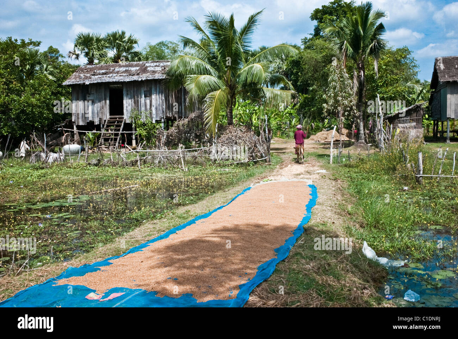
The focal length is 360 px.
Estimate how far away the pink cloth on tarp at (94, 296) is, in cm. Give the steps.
Edges: (86, 296), (102, 297)
Physical size ≈ 17.6 cm
Size in the image = √((102 - 86)² + (297 - 296)²) = 16 px
Depth = focal length × physical size / size in the image = 360 × 17.6 / 16 = 396.0 cm
